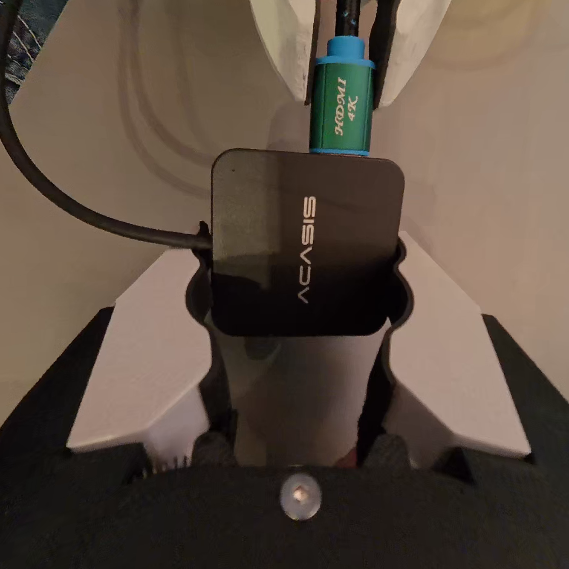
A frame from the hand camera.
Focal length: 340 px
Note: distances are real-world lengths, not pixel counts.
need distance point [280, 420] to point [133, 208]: 4.8 inches
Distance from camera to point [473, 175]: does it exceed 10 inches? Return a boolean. false
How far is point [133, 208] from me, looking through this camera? 6.7 inches
